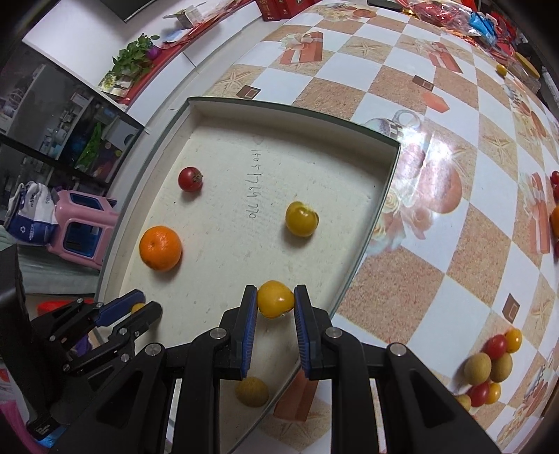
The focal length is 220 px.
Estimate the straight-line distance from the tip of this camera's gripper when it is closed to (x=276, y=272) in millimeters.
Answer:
28

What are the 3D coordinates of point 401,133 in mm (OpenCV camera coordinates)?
(112, -93, 149)

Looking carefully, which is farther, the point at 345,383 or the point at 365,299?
the point at 365,299

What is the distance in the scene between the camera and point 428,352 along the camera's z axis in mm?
113

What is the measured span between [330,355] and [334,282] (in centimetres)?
7.7

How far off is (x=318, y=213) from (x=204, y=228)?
0.095 m

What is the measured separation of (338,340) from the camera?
74mm

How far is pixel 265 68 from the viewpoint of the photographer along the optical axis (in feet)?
0.672

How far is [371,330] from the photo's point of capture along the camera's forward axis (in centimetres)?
13.2

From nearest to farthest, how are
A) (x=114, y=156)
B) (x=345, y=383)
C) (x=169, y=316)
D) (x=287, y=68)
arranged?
(x=345, y=383) < (x=169, y=316) < (x=287, y=68) < (x=114, y=156)

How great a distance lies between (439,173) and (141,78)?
1.576 metres

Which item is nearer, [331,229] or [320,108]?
[331,229]

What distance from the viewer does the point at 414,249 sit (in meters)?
0.133

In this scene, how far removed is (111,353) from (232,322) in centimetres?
11.0

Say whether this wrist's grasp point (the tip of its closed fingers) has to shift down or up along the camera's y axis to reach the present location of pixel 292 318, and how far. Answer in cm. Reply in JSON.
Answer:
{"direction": "down", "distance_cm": 2.1}

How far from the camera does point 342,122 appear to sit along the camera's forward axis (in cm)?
13.1

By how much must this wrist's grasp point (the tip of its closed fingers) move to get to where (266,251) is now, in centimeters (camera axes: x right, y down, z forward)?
(-0.7, -2.6, 3.1)

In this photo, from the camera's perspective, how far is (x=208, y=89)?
0.221 m

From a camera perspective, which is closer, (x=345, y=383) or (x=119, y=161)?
(x=345, y=383)

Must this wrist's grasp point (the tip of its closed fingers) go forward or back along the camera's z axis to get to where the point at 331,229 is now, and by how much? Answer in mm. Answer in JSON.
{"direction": "forward", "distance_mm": 21}

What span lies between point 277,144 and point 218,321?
0.157m

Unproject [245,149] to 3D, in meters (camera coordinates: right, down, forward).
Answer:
(-0.026, -0.080, 0.182)

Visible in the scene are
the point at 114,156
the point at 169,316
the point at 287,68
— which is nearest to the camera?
the point at 169,316

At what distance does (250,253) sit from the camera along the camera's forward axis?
0.535 feet

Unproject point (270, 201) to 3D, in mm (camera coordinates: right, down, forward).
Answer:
(-3, -29, 166)

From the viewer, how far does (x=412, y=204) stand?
0.453 ft

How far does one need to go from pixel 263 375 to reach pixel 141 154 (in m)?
1.424
